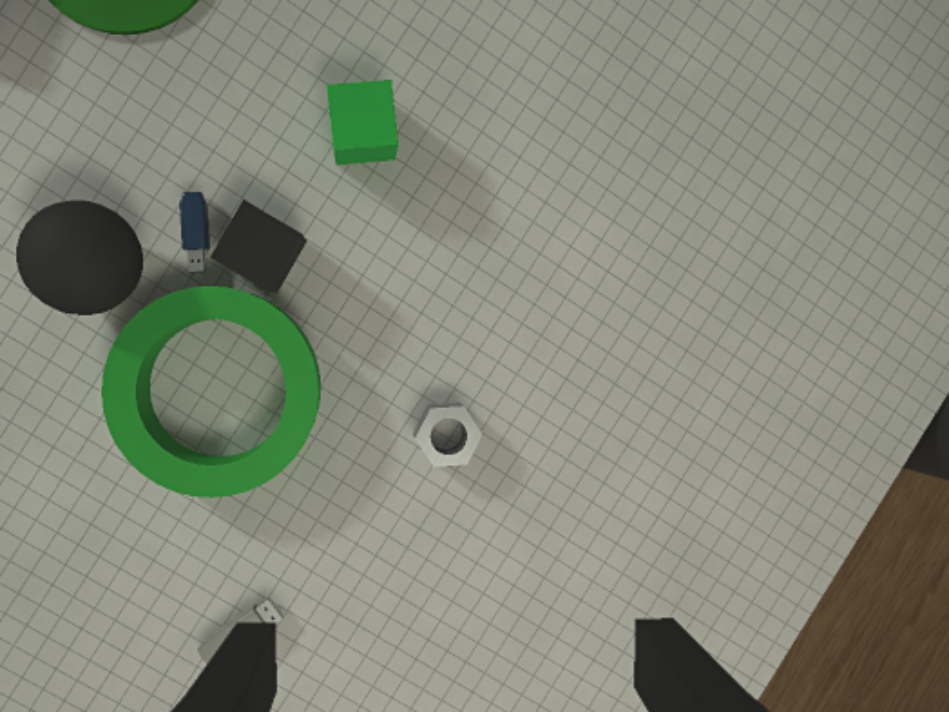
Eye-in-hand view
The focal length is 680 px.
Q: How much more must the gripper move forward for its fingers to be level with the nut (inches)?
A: About 9.1 in.
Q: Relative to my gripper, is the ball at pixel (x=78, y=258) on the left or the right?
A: Left.
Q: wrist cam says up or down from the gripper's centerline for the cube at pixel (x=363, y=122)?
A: Up.
